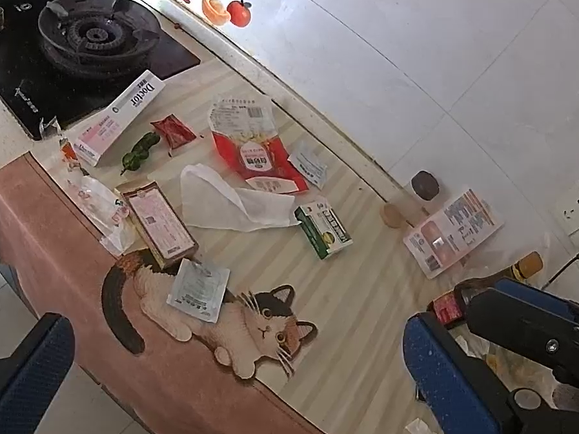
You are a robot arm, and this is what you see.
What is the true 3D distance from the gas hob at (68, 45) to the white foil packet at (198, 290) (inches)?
20.3 in
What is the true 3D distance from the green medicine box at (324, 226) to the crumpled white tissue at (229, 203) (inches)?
7.5 in
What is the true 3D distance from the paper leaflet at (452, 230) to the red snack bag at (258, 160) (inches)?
16.6 in
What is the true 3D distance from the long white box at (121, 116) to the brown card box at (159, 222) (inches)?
8.4 in
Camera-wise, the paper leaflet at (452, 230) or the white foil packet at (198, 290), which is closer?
the white foil packet
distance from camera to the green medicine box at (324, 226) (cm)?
72.7 cm
